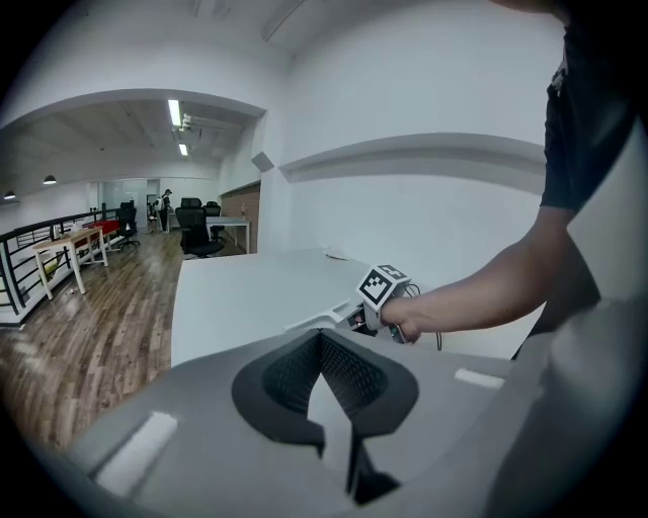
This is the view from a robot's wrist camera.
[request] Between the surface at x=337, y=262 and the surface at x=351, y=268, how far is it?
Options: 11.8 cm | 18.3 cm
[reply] 11.8 cm
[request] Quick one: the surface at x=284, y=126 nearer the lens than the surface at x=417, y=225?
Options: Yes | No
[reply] No
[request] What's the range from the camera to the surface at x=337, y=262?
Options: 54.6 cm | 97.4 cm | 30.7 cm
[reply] 97.4 cm
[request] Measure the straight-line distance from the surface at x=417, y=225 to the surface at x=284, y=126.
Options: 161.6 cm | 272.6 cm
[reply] 161.6 cm
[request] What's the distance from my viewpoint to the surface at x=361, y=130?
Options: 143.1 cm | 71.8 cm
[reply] 71.8 cm
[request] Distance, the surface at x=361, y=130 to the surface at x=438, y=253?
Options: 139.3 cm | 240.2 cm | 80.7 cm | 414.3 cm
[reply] 80.7 cm
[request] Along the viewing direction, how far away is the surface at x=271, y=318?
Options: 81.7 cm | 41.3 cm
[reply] 41.3 cm
